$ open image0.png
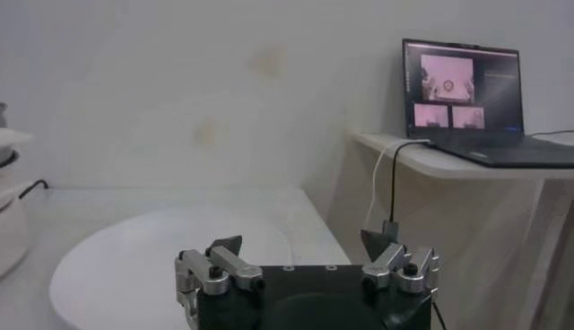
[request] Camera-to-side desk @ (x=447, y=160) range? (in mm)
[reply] It's about 522 mm away.
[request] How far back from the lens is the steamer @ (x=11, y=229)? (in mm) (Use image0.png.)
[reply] Approximately 403 mm.
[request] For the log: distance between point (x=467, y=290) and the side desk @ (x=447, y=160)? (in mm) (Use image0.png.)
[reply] 719 mm or so.
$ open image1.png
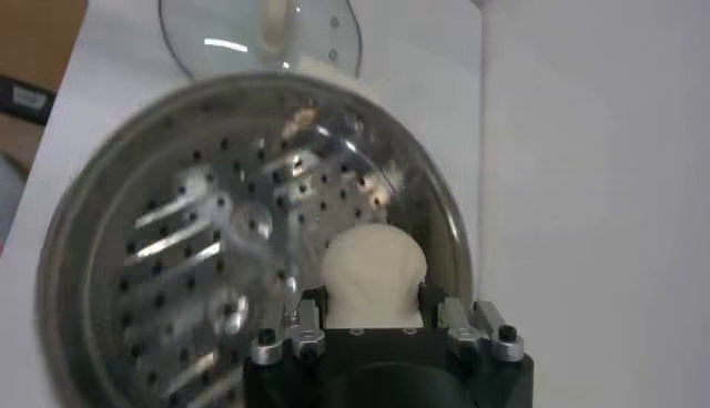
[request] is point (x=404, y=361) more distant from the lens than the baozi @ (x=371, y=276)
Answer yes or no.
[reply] No.
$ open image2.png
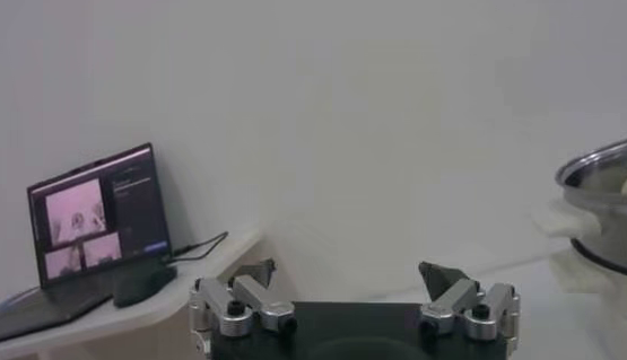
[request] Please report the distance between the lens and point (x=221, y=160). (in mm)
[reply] Somewhere near 823 mm.
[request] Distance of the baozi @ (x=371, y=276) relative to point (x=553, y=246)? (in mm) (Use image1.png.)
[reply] Best guess: 376 mm.
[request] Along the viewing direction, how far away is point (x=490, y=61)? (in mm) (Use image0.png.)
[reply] The camera is 804 mm from point (x=490, y=61).
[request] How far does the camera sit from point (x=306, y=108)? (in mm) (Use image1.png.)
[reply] That's 318 mm.
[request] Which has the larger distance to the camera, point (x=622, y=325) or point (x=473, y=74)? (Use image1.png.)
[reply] Point (x=473, y=74) is the more distant one.
